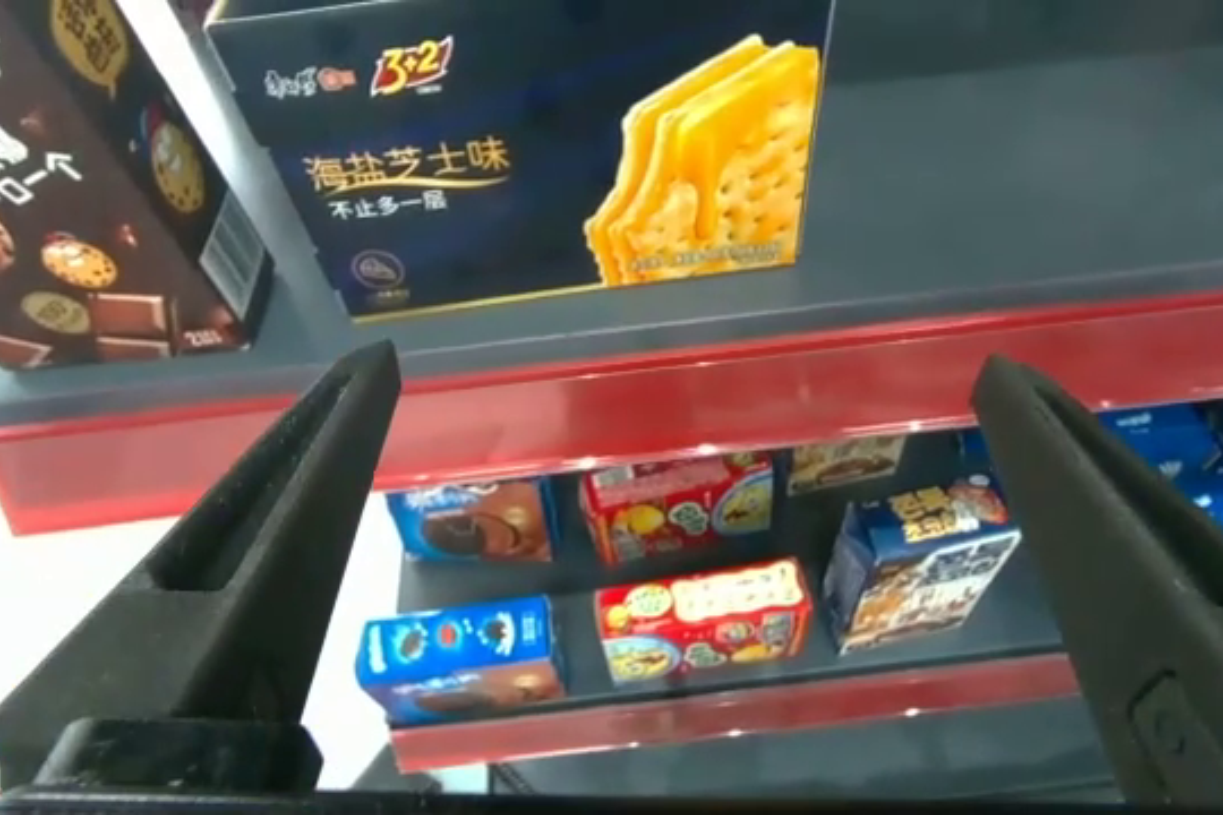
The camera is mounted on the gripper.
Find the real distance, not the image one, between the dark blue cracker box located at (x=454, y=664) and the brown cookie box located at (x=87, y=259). roughly 35.2 cm
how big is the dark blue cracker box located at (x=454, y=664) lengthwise roughly 13.3 cm
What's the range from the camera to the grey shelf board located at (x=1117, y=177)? roughly 26.5 cm
